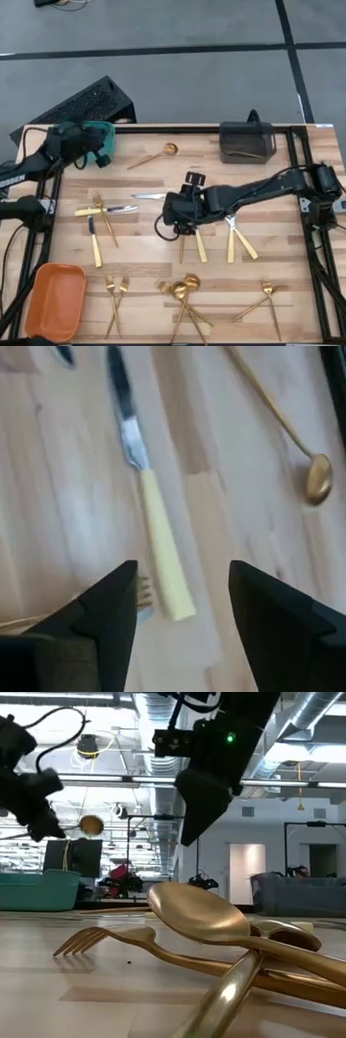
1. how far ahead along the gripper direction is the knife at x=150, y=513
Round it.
12 centimeters.
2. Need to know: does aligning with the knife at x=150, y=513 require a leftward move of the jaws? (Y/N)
Y.
